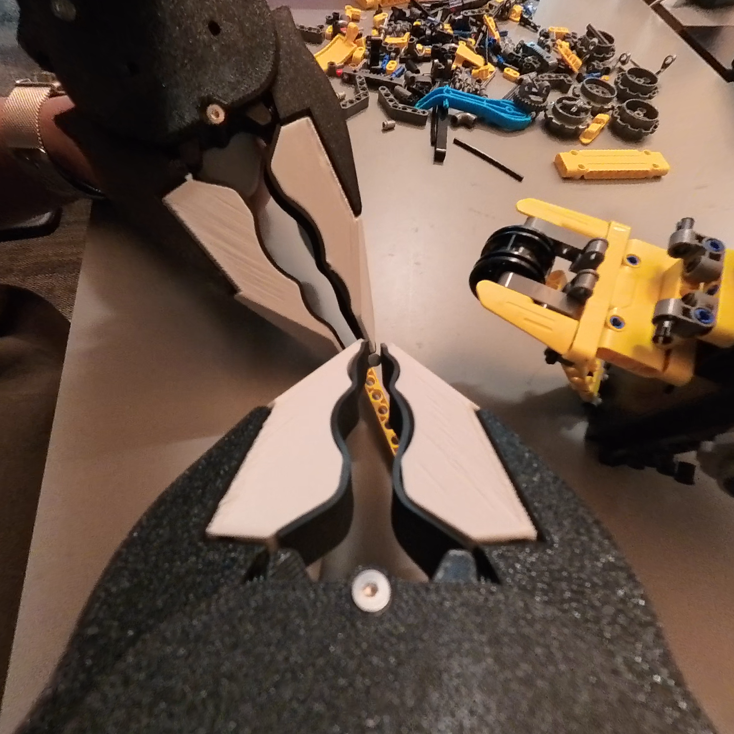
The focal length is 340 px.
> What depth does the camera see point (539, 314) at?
~12.2 centimetres
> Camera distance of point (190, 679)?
~4.3 centimetres
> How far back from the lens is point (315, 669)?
~4.3 centimetres
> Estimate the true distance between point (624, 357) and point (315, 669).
~12.9 centimetres
